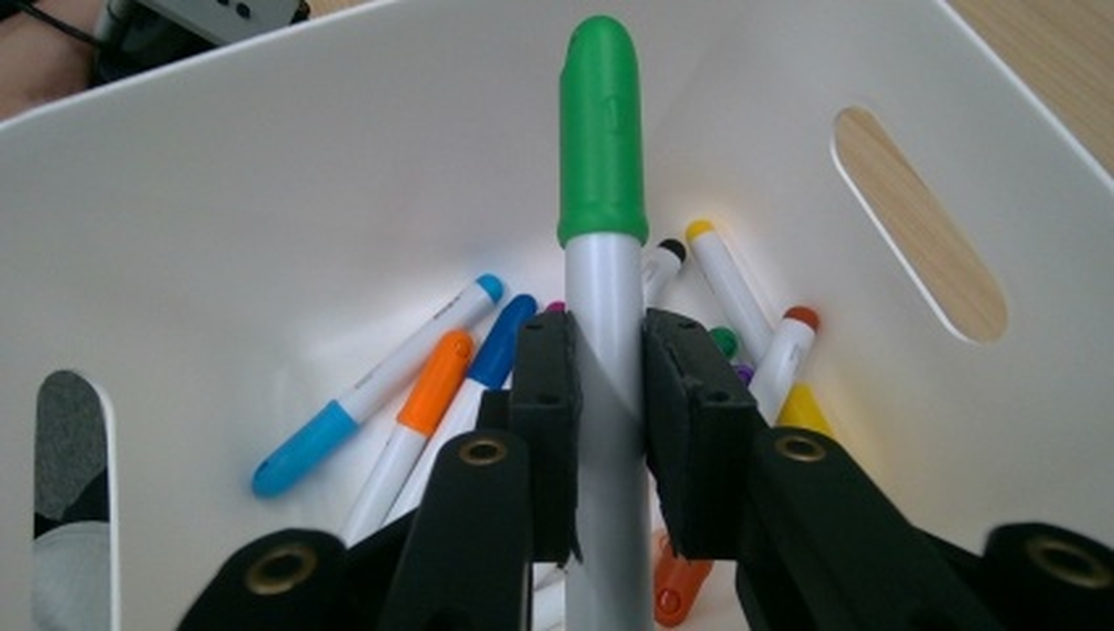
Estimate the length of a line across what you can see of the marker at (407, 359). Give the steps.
Physical span ≈ 13.5 cm
Opposite edges: (255, 493), (499, 280)
Span in the image = √((499 - 255)² + (493 - 280)²) = 324 px
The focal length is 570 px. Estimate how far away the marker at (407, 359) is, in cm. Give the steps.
Depth = focal length × physical span / span in the image = 570 × 13.5 / 324 = 23.8 cm
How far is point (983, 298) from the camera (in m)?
0.265
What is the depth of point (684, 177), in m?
0.258
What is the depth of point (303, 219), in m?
0.211
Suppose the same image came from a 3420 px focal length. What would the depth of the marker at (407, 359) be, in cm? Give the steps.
Depth = focal length × physical span / span in the image = 3420 × 13.5 / 324 = 142.5 cm
